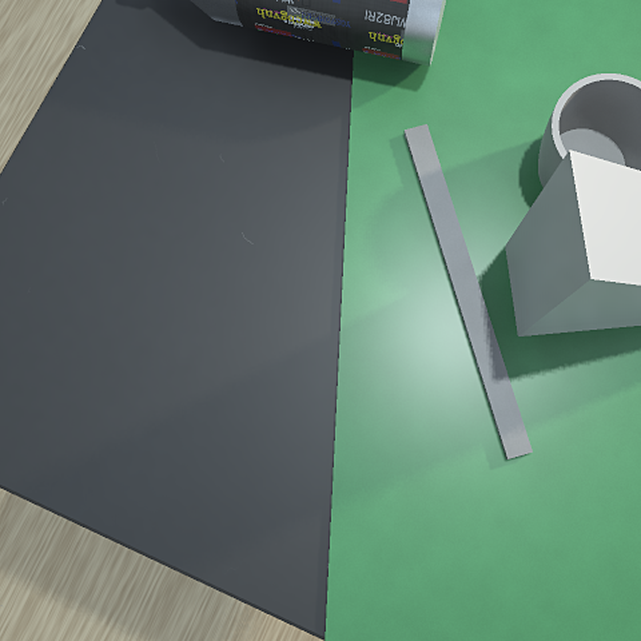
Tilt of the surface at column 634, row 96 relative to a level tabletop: 88°
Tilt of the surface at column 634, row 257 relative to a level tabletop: 35°
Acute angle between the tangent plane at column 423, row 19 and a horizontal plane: 53°
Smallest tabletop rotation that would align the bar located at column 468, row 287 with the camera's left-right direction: 75°
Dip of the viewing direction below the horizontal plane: 78°
